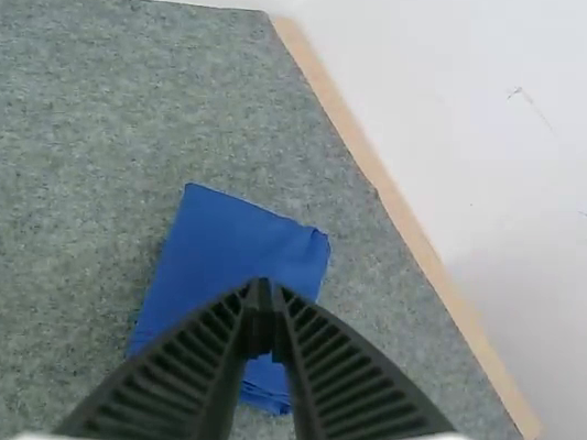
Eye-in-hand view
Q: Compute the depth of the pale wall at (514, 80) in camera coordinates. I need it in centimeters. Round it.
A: 48 cm
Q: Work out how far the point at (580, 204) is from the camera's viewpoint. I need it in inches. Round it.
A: 18 in
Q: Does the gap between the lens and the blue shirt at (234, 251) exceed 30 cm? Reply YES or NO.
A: YES
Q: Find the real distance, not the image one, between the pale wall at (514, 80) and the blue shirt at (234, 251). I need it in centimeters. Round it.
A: 31 cm
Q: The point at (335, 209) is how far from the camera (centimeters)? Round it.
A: 52 cm
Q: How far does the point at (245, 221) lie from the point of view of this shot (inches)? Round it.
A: 17 in
